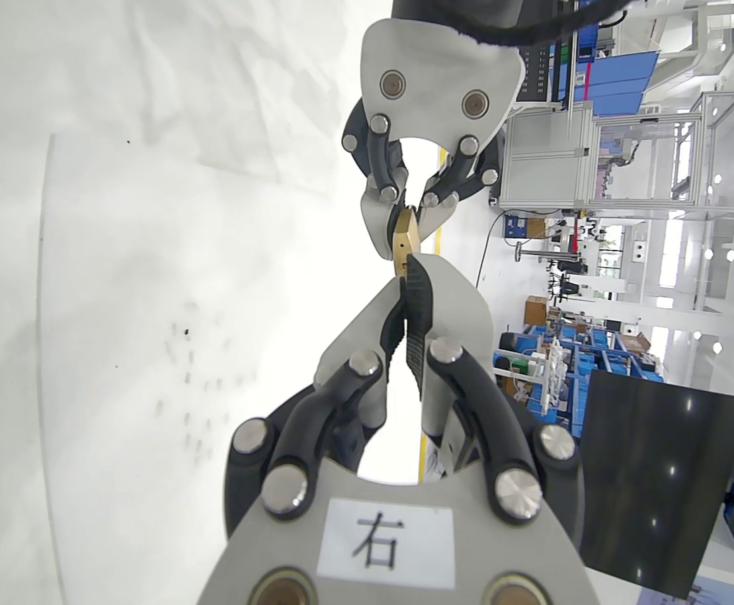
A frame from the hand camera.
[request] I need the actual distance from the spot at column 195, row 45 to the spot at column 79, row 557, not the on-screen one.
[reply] 33.0 cm
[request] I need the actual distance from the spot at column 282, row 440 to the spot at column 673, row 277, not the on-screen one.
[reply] 706.6 cm
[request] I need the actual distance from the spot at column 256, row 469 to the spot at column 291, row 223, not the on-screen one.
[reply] 23.7 cm
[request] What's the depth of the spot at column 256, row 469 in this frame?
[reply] 6.8 cm
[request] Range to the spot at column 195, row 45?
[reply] 19.3 cm
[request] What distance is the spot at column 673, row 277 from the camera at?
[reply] 480.3 cm
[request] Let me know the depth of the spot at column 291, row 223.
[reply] 27.8 cm
